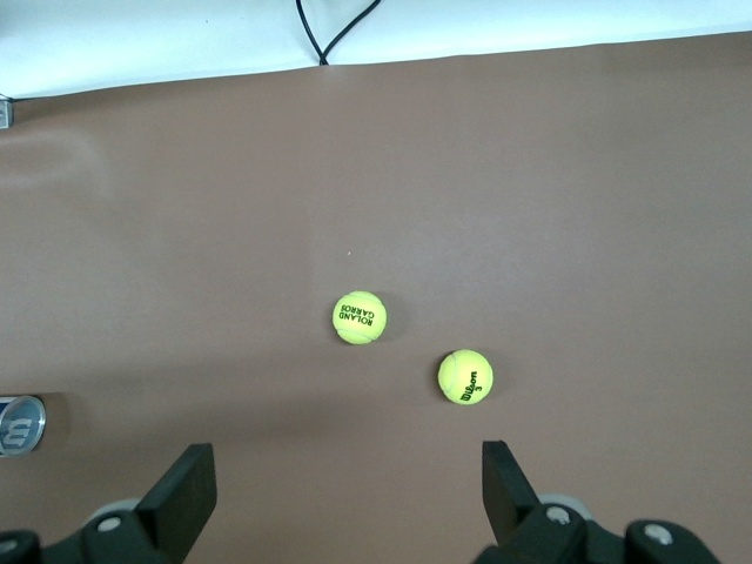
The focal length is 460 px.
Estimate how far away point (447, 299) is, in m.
0.62
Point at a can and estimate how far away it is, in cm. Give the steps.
Location: (21, 414)
Opposite edges: (22, 396), (22, 454)
Span in the image = 454 - 396 = 58 px
Actual span ≈ 7.4 cm
Depth = focal length * actual span / span in the image = 460 * 7.4 / 58 = 58.7 cm
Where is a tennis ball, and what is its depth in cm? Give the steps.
Location: (358, 317)
Opposite edges: (359, 290), (359, 343)
Span in the image = 343 - 290 = 53 px
Actual span ≈ 6.6 cm
Depth = focal length * actual span / span in the image = 460 * 6.6 / 53 = 57.3 cm
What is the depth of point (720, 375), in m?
0.61
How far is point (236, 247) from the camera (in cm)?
62.7
